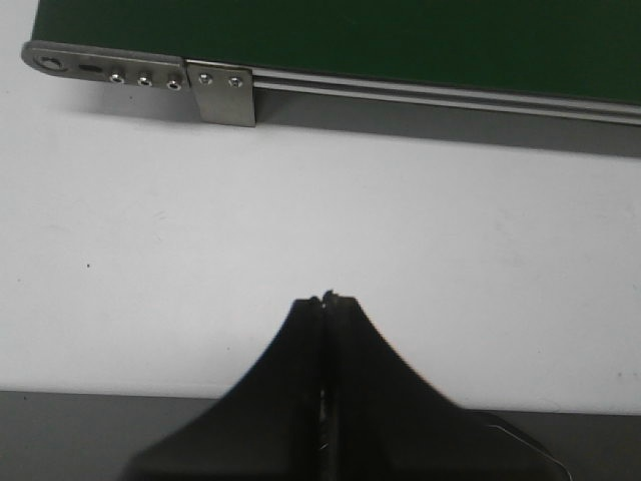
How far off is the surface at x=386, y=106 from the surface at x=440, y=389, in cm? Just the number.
18.5
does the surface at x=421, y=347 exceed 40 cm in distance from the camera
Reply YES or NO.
NO
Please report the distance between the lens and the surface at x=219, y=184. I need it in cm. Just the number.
31.1
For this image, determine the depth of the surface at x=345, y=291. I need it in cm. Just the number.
30.4
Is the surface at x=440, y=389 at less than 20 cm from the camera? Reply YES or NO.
NO
